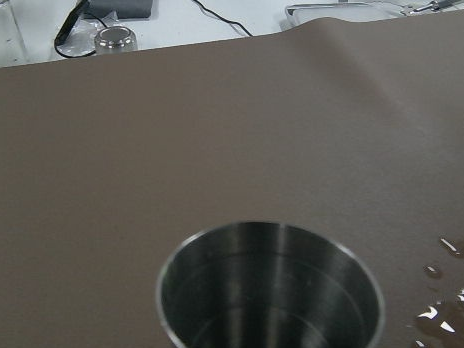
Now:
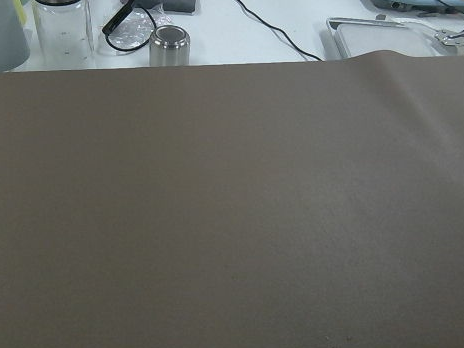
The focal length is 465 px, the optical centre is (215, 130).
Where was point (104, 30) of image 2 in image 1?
[55, 41]
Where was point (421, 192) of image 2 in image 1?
[355, 148]
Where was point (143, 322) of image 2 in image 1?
[19, 304]
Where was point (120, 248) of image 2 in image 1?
[9, 231]
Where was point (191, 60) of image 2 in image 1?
hidden
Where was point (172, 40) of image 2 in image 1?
[116, 39]
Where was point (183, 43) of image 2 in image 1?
[128, 41]
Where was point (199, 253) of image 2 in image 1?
[95, 229]
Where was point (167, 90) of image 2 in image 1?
[89, 77]
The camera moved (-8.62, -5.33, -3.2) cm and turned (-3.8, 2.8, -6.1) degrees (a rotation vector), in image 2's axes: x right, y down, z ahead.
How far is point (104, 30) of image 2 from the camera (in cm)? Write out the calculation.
In image 1: (55, 41)
Lens distortion: small
Without the rotation = (55, 41) rotated by (3.8, -2.8, 6.1) degrees = (39, -12)
Shift in x = 39 - 104 = -65 px
Pixels from centre = 39 - 215 = -176 px
Depth = (focal length * move right - pixels from centre * move ahead) / shift = (465 * (-8.62) - (-176) * (-3.2)) / (-65) = (-4008.3 - 563.2) / (-65) = -4571.5 / (-65) = 70.3 cm
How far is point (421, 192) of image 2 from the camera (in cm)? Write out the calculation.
In image 1: (355, 148)
Lens distortion: small
Without the rotation = (355, 148) rotated by (3.8, -2.8, 6.1) degrees = (329, 131)
Shift in x = 329 - 421 = -92 px
Pixels from centre = 329 - 215 = 114 px
Depth = (focal length * move right - pixels from centre * move ahead) / shift = (465 * (-8.62) - 114 * (-3.2)) / (-92) = (-4008.3 - (-364.8)) / (-92) = -3643.5 / (-92) = 39.6 cm
